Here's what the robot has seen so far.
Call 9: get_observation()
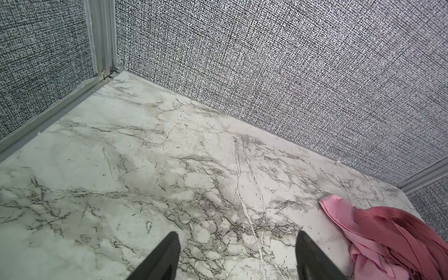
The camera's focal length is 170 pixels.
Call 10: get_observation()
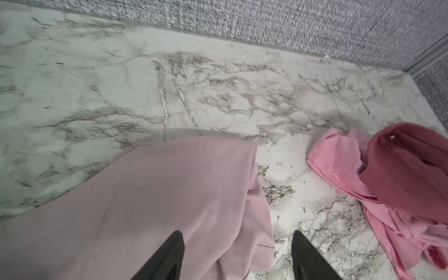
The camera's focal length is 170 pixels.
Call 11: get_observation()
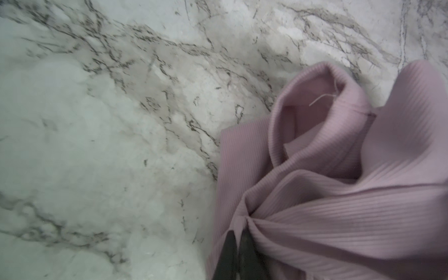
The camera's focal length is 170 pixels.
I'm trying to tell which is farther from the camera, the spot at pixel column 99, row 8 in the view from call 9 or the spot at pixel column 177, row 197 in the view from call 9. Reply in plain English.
The spot at pixel column 99, row 8 in the view from call 9, by depth.
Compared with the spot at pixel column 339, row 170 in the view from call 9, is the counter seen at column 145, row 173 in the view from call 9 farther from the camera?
no
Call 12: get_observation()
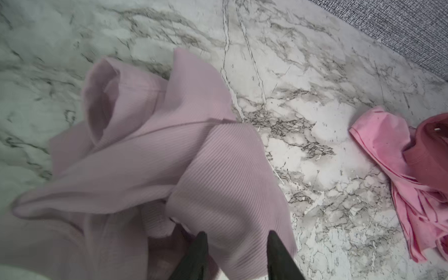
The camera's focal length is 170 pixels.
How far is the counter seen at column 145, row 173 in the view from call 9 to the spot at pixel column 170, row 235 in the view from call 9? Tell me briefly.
I get 247 mm.
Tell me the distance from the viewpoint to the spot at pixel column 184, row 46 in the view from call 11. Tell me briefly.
Maybe 159 mm.
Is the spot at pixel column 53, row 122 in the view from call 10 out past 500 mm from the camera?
no
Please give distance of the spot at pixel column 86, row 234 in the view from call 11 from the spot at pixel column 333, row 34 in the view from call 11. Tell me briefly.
I get 280 mm.
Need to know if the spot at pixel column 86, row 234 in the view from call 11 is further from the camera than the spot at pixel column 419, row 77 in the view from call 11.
yes
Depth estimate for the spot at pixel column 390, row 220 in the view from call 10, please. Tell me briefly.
Estimated at 247 mm.
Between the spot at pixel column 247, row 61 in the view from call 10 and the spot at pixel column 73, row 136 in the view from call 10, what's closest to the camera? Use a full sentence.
Pretty sure it's the spot at pixel column 73, row 136 in the view from call 10.
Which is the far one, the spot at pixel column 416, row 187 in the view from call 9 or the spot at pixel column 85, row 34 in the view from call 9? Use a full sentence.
It would be the spot at pixel column 416, row 187 in the view from call 9.
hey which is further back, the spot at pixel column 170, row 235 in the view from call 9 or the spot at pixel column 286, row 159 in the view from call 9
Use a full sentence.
The farther one is the spot at pixel column 286, row 159 in the view from call 9.
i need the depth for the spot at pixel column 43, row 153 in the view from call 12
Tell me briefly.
About 155 mm from the camera.
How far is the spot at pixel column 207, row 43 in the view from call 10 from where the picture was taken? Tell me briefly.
361 mm, roughly.
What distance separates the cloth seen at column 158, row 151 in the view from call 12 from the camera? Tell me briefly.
About 104 mm from the camera.
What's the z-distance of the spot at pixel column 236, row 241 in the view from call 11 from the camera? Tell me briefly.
That's 86 mm.
